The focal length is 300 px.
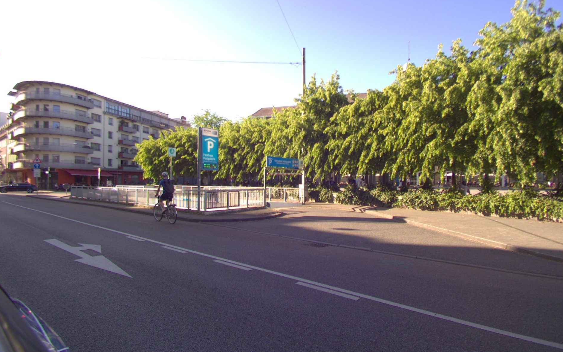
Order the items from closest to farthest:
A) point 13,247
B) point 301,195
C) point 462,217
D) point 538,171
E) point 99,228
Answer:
point 13,247, point 99,228, point 538,171, point 462,217, point 301,195

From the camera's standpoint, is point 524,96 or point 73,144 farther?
point 73,144

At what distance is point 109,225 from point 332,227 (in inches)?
321

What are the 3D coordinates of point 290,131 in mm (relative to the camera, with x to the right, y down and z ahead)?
(596, -2911, 20201)

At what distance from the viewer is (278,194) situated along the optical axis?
80.4 ft

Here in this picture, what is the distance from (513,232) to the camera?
350 inches

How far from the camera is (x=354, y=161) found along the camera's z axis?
17.2 m

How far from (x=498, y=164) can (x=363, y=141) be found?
652cm

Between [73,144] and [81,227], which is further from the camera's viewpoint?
[73,144]

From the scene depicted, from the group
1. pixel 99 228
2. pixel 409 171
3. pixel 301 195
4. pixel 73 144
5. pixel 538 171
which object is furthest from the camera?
pixel 73 144

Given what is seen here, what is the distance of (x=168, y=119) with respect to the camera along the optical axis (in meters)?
79.0

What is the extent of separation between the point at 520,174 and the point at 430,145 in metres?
3.35

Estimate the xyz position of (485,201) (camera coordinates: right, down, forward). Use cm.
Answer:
(837, 102, 1242)

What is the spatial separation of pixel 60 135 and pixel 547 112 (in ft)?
204

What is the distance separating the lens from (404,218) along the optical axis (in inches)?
470

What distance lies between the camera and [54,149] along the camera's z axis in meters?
50.1

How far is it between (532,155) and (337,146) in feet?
29.7

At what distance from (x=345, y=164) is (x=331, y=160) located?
82cm

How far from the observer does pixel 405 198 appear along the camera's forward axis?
50.4ft

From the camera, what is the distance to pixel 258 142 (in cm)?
2728

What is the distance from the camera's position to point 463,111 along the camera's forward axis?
12.9 m

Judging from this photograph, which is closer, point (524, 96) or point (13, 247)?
point (13, 247)

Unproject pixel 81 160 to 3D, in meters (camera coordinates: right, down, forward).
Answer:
(-37.65, -2.86, 55.40)
